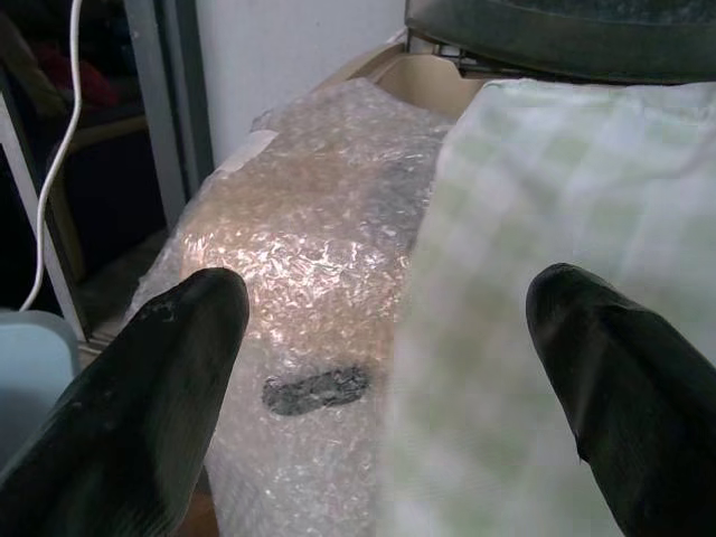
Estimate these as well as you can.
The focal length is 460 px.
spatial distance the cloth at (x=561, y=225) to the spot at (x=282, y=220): 110 mm
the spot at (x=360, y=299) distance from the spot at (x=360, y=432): 61 mm
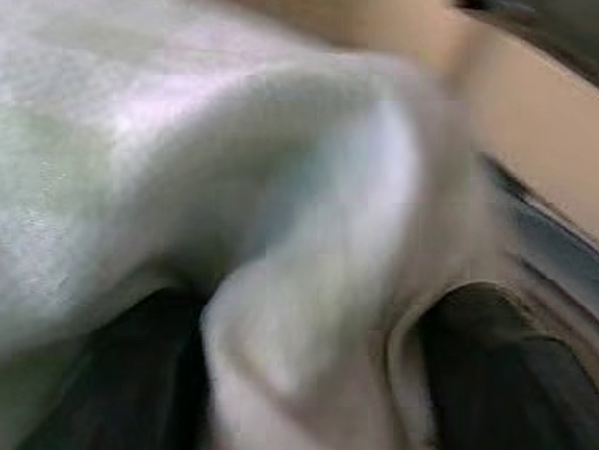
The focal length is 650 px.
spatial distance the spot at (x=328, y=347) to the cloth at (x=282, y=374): 7 mm
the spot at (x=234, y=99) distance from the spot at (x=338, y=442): 39 mm
